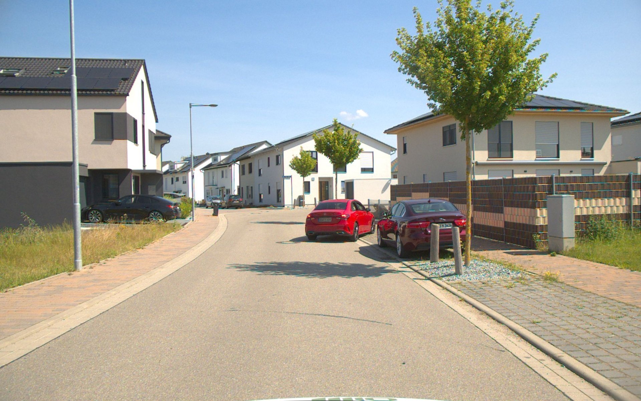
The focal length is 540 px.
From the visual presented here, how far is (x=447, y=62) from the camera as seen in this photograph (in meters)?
10.4

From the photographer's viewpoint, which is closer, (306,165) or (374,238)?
(374,238)

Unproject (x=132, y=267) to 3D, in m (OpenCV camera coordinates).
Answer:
(-4.21, 1.46, 11.73)

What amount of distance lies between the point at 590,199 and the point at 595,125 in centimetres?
2146

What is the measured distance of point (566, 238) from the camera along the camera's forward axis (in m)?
12.9

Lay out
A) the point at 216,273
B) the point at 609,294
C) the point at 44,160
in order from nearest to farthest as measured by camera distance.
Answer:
the point at 609,294, the point at 216,273, the point at 44,160

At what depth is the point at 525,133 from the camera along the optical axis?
31893 millimetres

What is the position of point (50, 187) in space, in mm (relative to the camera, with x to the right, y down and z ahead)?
(-12928, -418, 25294)

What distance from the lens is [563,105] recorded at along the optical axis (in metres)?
32.2

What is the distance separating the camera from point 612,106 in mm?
33378

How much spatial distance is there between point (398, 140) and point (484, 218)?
2303 centimetres

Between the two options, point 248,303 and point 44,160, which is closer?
point 248,303

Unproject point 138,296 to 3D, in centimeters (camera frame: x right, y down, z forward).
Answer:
(-291, 147, 835)

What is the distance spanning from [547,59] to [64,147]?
80.4ft

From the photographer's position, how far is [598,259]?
450 inches

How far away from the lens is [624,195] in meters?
14.8

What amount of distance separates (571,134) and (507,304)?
1124 inches

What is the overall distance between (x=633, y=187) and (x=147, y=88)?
2879 cm

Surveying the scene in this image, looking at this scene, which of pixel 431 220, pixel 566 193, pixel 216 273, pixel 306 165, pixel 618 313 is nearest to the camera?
pixel 618 313

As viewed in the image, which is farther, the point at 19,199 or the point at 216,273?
the point at 19,199

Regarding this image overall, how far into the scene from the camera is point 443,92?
1056 cm

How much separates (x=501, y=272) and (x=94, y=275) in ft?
25.6

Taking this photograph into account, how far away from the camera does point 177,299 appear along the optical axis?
27.0 feet
